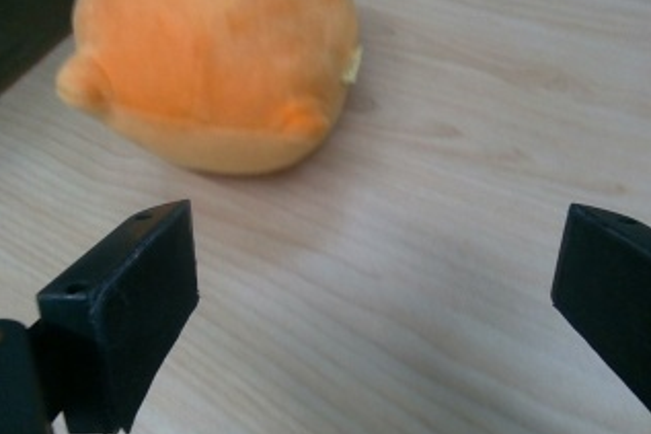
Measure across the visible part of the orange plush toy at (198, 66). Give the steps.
Real size ≈ 12.4 cm
Endpoints: (64, 66), (356, 66)
Size in the image = 356 - 64 = 292 px
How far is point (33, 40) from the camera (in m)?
0.318
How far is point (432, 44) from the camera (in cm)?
28.2
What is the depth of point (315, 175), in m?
0.236
